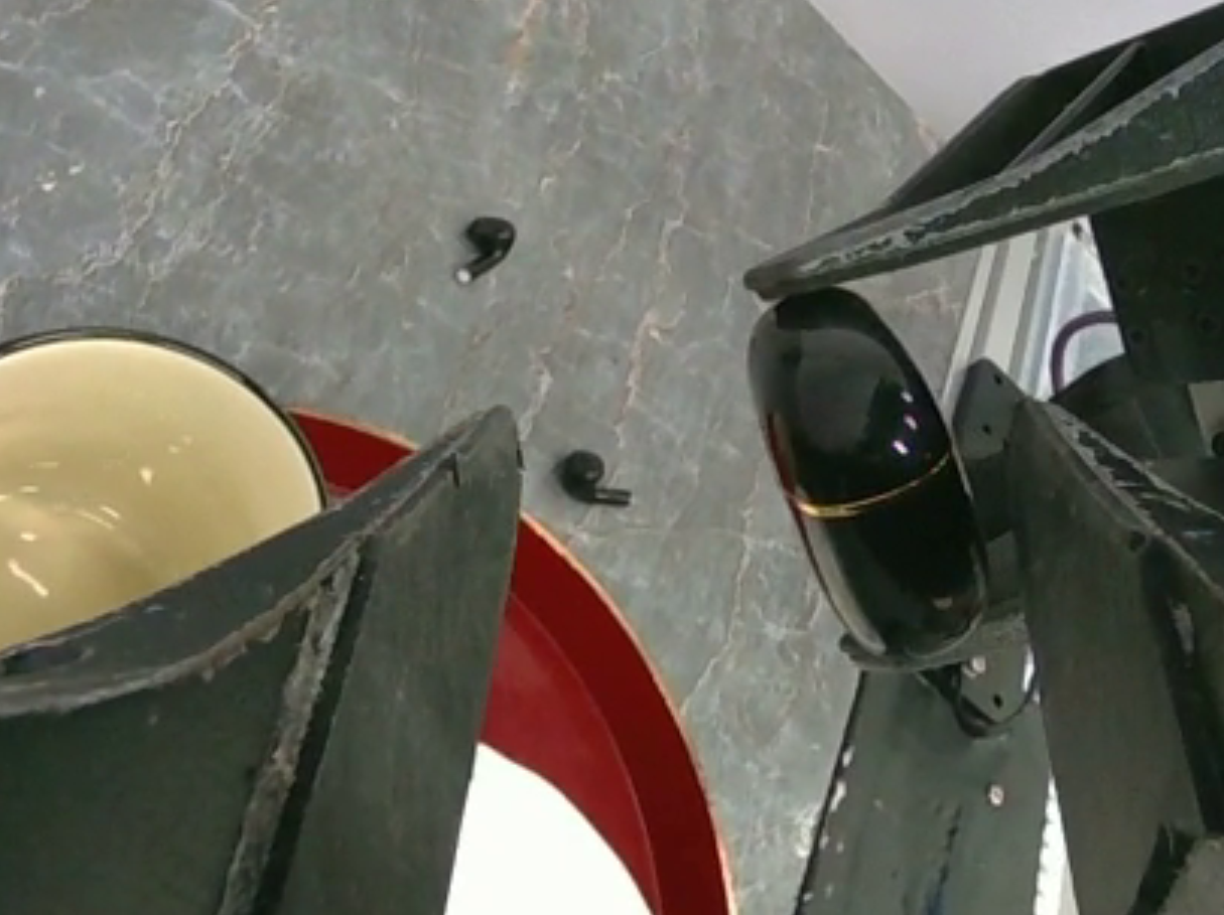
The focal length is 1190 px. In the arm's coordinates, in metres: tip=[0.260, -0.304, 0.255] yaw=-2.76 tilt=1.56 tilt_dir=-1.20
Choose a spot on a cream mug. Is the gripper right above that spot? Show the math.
Cream mug: pixel (49, 499)
Going straight down, the gripper lands at: (762, 432)
Gap right in the picture ≈ -0.057 m
Gap up in the picture ≈ 0.067 m, ignoring height (the point only appears below the landing spot because of the viewpoint)
Picture right, in the arm's axes = (cos(yaw), sin(yaw)) = (cos(-2.76), sin(-2.76)) = (-0.928, -0.372)
Picture up, in the arm's axes = (-sin(yaw), cos(yaw)) = (0.372, -0.928)
Move = gap right × picture right + gap up × picture up = -0.057 × (-0.928, -0.372) + 0.067 × (0.372, -0.928) = (0.078, -0.041) m
Goal = tip + move = (0.260, -0.304) + (0.078, -0.041) = (0.338, -0.345) m
Distance to move = √(0.078² + (-0.041)²) = 0.088 m
Lined up (within 0.02 m)? 0.088 ≥ 0.02, so no
